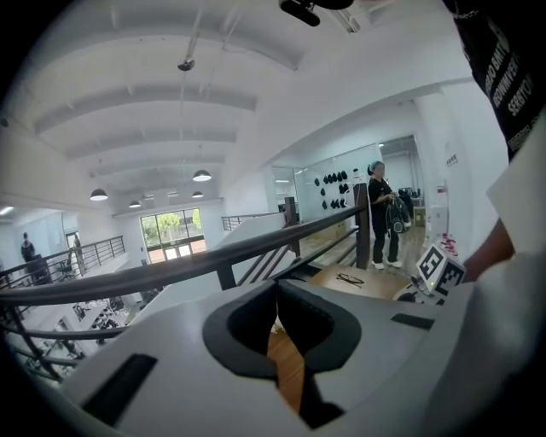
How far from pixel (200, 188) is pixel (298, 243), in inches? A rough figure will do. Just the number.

200

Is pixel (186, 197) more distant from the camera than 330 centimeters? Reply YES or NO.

YES

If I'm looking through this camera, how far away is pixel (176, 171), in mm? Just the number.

4421

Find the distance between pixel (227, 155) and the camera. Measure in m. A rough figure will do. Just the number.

4.62

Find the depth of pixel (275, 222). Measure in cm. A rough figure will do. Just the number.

252

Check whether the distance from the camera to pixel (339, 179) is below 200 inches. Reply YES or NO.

YES

